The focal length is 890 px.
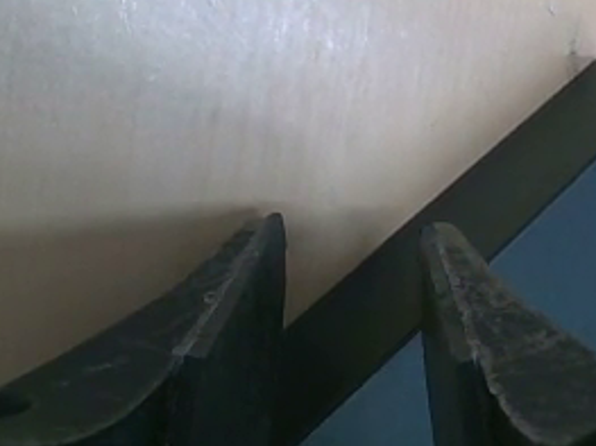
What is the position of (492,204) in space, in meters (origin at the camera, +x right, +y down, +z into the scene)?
(0.037, -0.003, 0.166)

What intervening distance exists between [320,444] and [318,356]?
0.017m

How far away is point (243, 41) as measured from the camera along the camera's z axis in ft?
0.474

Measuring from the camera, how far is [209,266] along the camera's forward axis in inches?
4.84

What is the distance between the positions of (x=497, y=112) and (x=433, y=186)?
2.2 cm

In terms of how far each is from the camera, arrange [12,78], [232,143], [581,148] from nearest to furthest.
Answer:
[12,78] → [232,143] → [581,148]

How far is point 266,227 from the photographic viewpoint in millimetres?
140

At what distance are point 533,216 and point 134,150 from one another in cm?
7.1

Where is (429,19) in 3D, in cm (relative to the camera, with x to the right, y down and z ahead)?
(2.5, -3.9, 16.5)

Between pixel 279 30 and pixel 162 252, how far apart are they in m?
0.041

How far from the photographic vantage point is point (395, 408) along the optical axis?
5.84 inches

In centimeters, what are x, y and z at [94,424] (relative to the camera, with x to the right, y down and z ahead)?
(-1.5, 1.5, 7.1)

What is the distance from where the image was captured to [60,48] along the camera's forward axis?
5.06 inches

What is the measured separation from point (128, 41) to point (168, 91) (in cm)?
1.0

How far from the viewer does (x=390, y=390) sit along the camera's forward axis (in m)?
0.146

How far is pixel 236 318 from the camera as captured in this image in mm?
107

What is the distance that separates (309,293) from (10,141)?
6.1 centimetres

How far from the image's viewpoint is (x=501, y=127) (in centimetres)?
18.3

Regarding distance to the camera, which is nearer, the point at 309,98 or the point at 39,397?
the point at 39,397

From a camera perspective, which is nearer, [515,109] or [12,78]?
[12,78]

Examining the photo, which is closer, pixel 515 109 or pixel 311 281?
pixel 311 281

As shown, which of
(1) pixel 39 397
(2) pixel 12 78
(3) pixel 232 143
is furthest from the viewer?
(3) pixel 232 143

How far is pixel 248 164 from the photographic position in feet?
0.493
